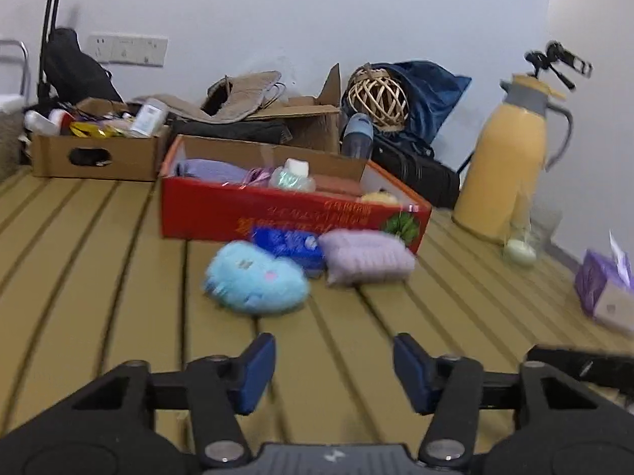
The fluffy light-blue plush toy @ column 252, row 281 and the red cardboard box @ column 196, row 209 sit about 13.3 cm from each other.
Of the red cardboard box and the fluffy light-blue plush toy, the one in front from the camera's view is the fluffy light-blue plush toy.
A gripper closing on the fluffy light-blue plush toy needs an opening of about 8.3 cm.
